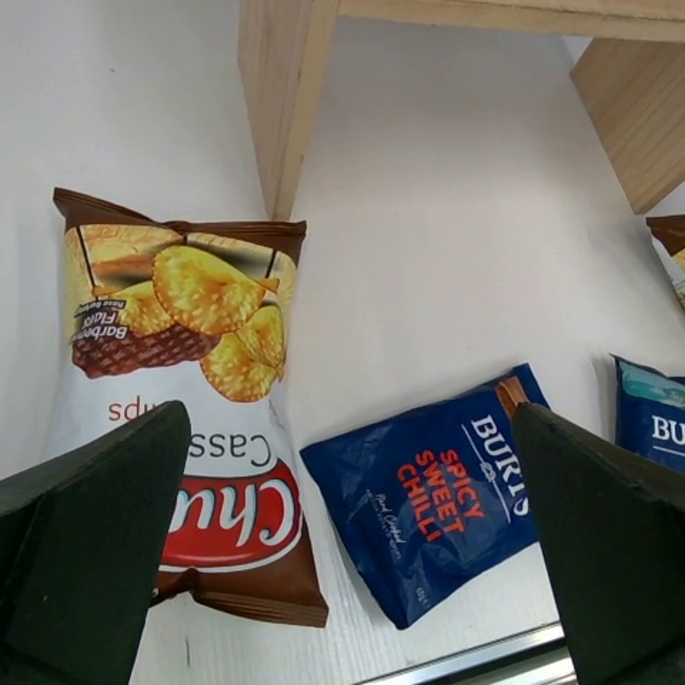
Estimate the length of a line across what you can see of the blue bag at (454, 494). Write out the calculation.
Physical span ~ 12.0 cm
Edges: (415, 410), (489, 567)
Span in pixels = sqrt((489 - 415)**2 + (567 - 410)**2) = 174 px
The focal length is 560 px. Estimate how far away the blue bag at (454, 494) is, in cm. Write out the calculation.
Distance from the camera = focal length * physical span / span in pixels = 560 * 12.0 / 174 = 38.6 cm
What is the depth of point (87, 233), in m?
0.351
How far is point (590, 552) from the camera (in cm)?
10.4
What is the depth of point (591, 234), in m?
0.554
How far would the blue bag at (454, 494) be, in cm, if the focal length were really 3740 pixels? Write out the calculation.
Distance from the camera = focal length * physical span / span in pixels = 3740 * 12.0 / 174 = 257.9 cm
